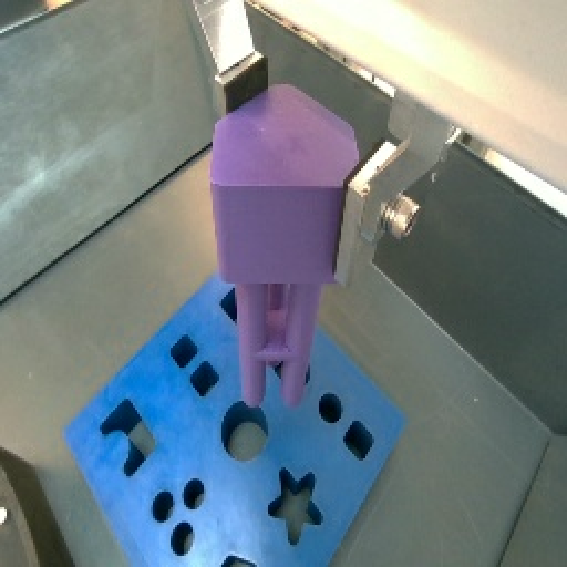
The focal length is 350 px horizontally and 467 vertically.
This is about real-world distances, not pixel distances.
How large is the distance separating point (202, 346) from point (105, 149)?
278 millimetres

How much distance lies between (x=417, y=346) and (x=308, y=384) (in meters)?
0.155

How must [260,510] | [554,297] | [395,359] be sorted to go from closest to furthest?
[260,510], [554,297], [395,359]

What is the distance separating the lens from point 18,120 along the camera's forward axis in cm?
42.0

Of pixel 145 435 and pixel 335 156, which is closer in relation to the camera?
pixel 335 156

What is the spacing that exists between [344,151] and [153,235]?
1.334 feet

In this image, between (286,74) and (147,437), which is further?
(286,74)

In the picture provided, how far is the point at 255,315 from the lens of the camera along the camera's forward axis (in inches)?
6.41

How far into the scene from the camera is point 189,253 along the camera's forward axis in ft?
1.524

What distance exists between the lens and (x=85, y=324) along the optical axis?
1.364 ft

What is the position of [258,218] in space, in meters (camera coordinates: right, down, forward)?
(-0.007, -0.017, 0.119)

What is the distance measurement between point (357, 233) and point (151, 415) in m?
0.272

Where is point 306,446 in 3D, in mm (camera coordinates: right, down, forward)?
(26, 110, 309)

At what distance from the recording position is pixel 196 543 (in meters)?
0.275

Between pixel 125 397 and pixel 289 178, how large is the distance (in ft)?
0.922

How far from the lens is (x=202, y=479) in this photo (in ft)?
0.970

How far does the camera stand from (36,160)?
0.433 metres

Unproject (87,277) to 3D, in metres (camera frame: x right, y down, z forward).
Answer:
(-0.246, -0.005, 0.445)

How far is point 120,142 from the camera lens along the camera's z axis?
19.16 inches

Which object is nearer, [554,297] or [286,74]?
[554,297]

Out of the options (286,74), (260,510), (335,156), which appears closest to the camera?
(335,156)

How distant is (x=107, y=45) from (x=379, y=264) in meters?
0.433

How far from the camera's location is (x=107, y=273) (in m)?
0.449
